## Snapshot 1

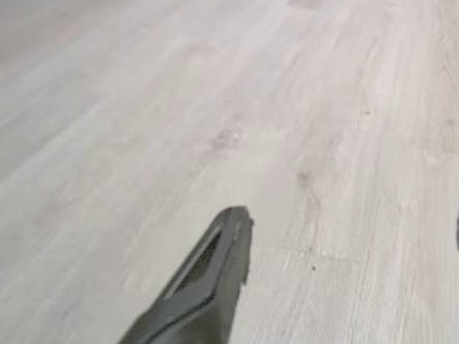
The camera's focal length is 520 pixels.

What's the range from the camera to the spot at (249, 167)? 88.0 cm
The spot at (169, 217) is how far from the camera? 79.6 cm
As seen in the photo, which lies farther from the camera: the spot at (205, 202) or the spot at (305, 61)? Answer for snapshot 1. The spot at (305, 61)
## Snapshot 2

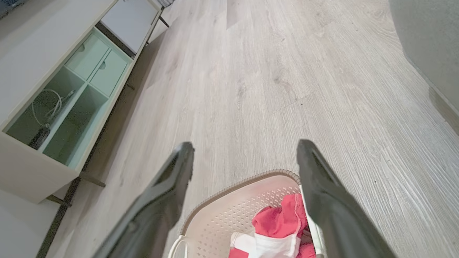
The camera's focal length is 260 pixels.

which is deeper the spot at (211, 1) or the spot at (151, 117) The spot at (211, 1)
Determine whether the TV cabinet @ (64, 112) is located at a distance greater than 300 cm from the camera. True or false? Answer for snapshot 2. False
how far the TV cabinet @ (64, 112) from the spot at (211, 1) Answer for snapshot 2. 154.6 cm
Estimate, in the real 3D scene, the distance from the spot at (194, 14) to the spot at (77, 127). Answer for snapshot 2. 136.5 cm
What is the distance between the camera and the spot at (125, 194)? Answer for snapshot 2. 120.6 cm
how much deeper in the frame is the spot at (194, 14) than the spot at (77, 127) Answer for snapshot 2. 64.2 cm
